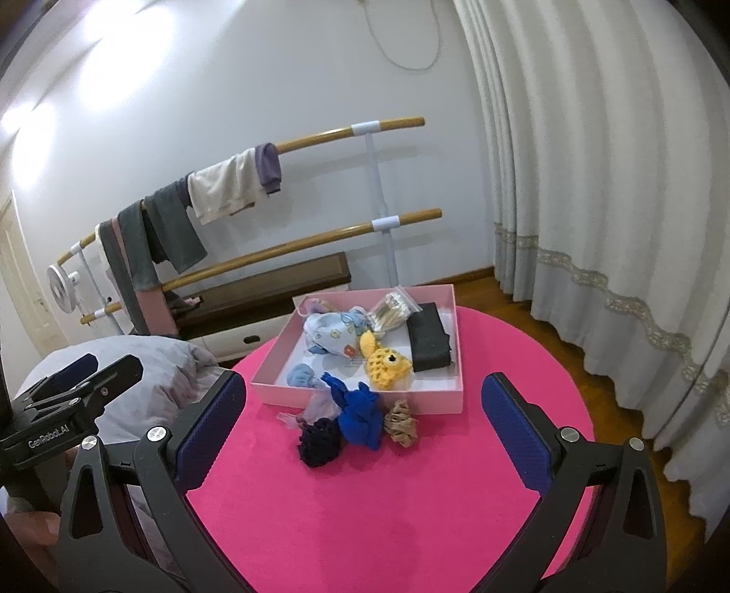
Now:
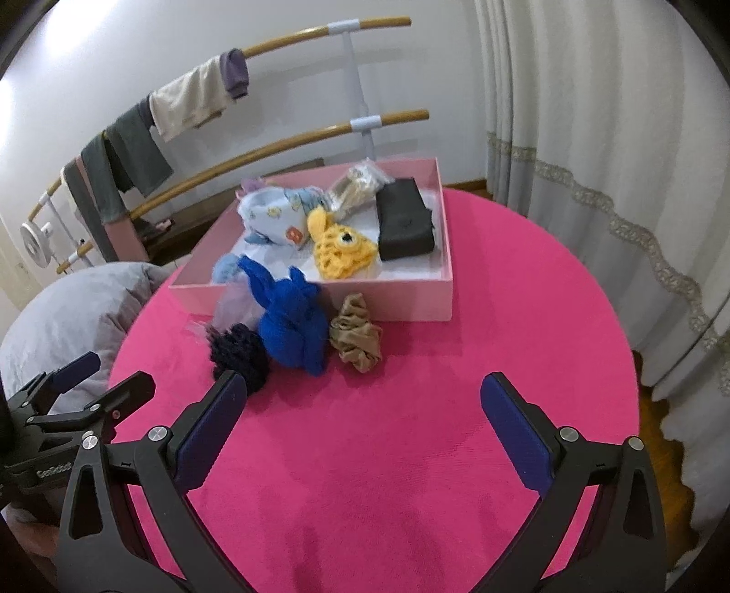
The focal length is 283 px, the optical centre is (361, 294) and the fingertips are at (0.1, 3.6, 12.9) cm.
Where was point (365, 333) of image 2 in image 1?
[408, 424]
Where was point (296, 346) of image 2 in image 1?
[364, 432]
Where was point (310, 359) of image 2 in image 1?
[372, 440]
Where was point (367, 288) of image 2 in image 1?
[409, 396]
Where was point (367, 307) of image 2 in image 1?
[409, 407]
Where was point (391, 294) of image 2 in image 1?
[424, 400]
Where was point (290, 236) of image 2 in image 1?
[346, 352]
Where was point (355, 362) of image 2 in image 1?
[401, 441]
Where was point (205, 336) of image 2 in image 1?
[296, 425]
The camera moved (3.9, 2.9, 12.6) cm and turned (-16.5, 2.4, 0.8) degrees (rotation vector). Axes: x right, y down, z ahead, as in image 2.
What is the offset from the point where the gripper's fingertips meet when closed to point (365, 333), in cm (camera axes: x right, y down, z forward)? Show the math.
Same point in image 1: (408, 424)
Lens distortion: too large to triangulate
Depth: about 20.4 cm
Right of the camera = (x - centre x) * depth / focal length = (365 - 361) * 20.4 / 283 = 0.3 cm
Down from the camera = (y - centre y) * depth / focal length = (333 - 294) * 20.4 / 283 = 2.8 cm
From the fingertips = (right, down, depth) - fingertips = (0.3, 2.8, 20.4) - (0.1, 3.6, 12.9) = (0.2, -0.8, 7.5) cm
Between the fingers? no
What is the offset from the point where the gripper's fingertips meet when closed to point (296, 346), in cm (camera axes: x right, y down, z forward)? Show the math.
Same point in image 1: (364, 432)
Lens distortion: small
With the camera's turn undone = (364, 432) rotated by (16.5, -2.4, -0.8) degrees = (354, 341)
Parallax in x = 354 - 296 = 58 px
Pixels from centre = 354 - 361 = -7 px
Depth = (focal length * move right - pixels from centre * move ahead) / parallax = (283 * 3.9 - (-7) * 12.6) / 58 = (1103.7 - (-88.2)) / 58 = 1191.9 / 58 = 20.6 cm
Right of the camera: about -4.9 cm
Down from the camera: about 3.9 cm
From the fingertips = (right, down, depth) - fingertips = (-4.9, 3.9, 20.6) - (0.1, 3.6, 12.9) = (-5.0, 0.3, 7.7) cm
Between the fingers? no
